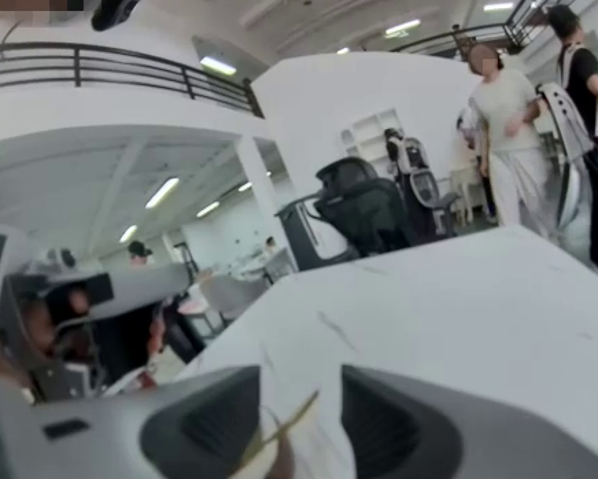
Check whether the distance from the camera to the spot at (198, 143) exceeds 100 centimetres. True or false? Answer: True
Determine the distance from the spot at (279, 371) to the spot at (276, 111). I need it in centimetres. Say it as you would aloud. Answer: Three hundred ninety-four centimetres
Quick one: the spot at (472, 188) nearer the lens than the spot at (209, 198)? True or false? Answer: True
The spot at (373, 194) and the spot at (279, 371): which of them is farther from the lens? Answer: The spot at (373, 194)
